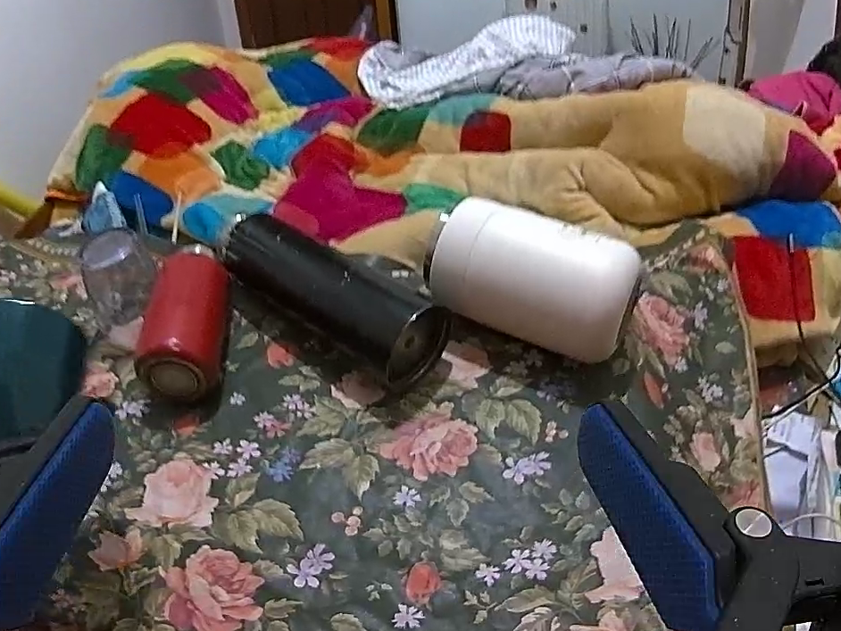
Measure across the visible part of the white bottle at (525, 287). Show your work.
Actual span ≈ 7.8 cm
Opposite edges: (510, 334), (549, 218)
Apparent span = √((549 - 510)² + (334 - 218)²) = 122 px
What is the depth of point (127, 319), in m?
0.414
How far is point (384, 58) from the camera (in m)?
1.084
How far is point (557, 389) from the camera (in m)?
0.326
